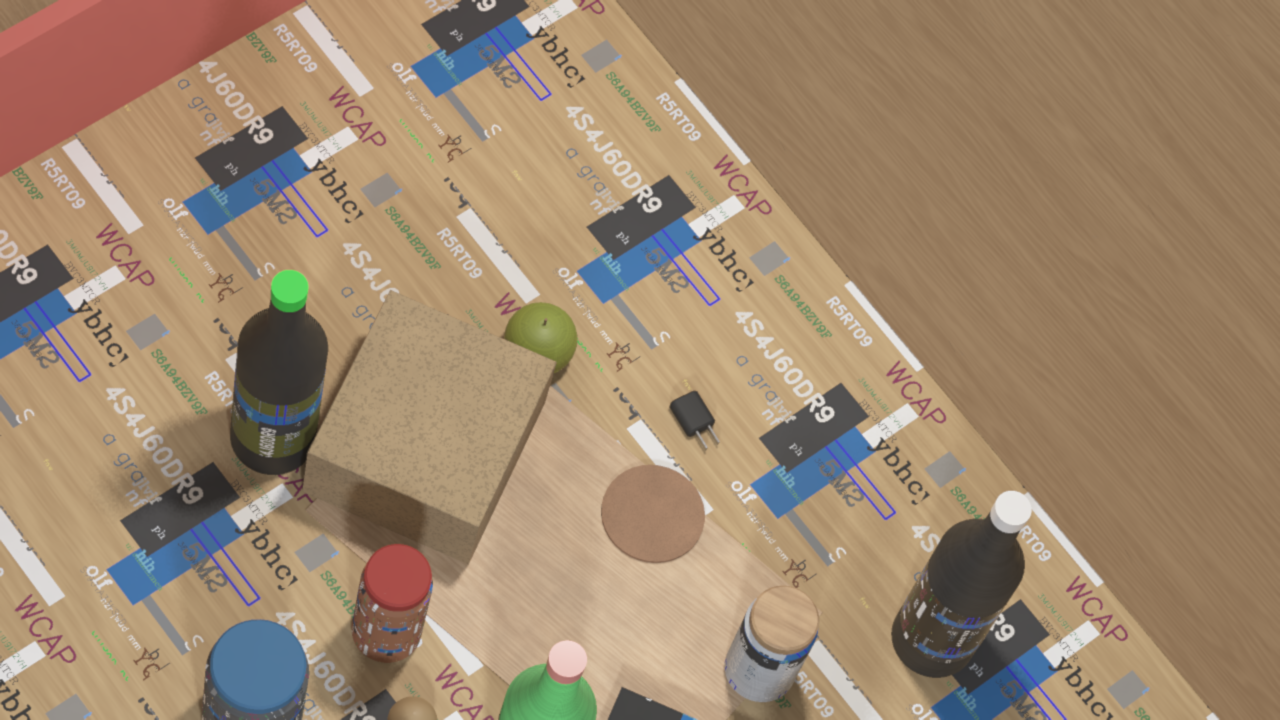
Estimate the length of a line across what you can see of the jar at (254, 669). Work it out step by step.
Actual size ~ 8.4 cm
Edge pixels: (205, 669), (308, 669)
Size in pixels = 308 - 205 = 103 px
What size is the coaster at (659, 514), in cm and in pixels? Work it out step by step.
Actual size ~ 9.3 cm
Edge pixels: (601, 514), (704, 514)
Size in pixels = 704 - 601 = 103 px
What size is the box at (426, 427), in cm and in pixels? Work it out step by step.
Actual size ~ 19.2 cm
Edge pixels: (383, 526), (471, 325)
Size in pixels = sqrt((471 - 383)**2 + (526 - 325)**2) = 219 px
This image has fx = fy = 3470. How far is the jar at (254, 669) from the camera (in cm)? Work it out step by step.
Distance from the camera = focal length * actual size / size in pixels = 3470 * 8.4 / 103 = 283.0 cm
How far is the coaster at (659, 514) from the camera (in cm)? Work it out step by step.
Distance from the camera = focal length * actual size / size in pixels = 3470 * 9.3 / 103 = 313.3 cm
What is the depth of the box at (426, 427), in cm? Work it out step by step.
Distance from the camera = focal length * actual size / size in pixels = 3470 * 19.2 / 219 = 304.2 cm
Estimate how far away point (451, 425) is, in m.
3.001
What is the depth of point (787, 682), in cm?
299.1
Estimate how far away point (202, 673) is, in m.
2.969
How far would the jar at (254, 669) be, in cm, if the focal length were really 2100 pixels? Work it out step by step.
Distance from the camera = focal length * actual size / size in pixels = 2100 * 8.4 / 103 = 171.3 cm
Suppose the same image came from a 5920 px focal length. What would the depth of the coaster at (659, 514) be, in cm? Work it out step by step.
Distance from the camera = focal length * actual size / size in pixels = 5920 * 9.3 / 103 = 534.5 cm
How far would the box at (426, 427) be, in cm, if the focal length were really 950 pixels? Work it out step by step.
Distance from the camera = focal length * actual size / size in pixels = 950 * 19.2 / 219 = 83.3 cm
